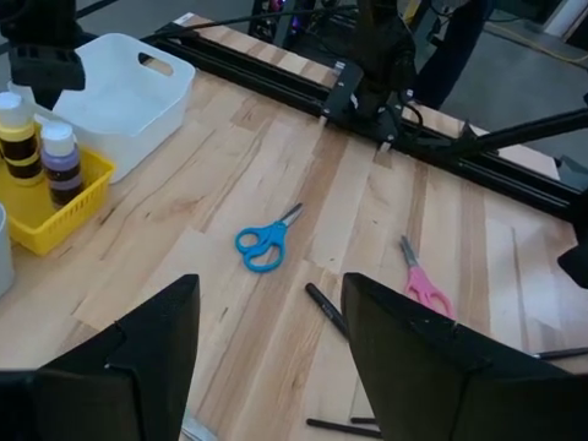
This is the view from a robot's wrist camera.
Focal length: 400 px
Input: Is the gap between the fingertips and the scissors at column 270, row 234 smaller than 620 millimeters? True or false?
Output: True.
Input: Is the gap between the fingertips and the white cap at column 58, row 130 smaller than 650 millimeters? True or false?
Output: True.
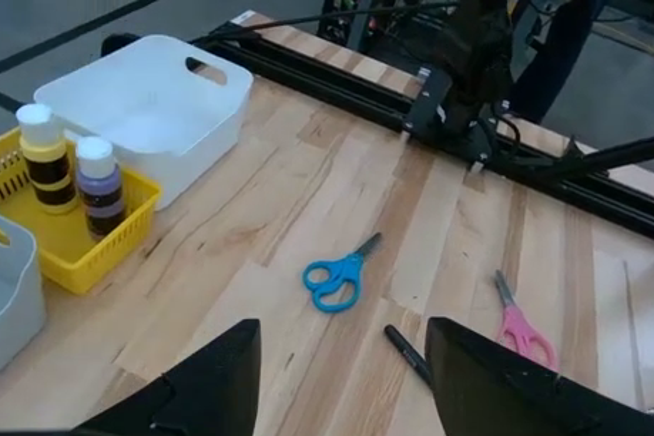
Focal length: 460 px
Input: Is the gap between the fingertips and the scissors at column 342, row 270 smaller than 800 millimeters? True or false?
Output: True.
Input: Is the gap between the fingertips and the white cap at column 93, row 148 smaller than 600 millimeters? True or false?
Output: True.
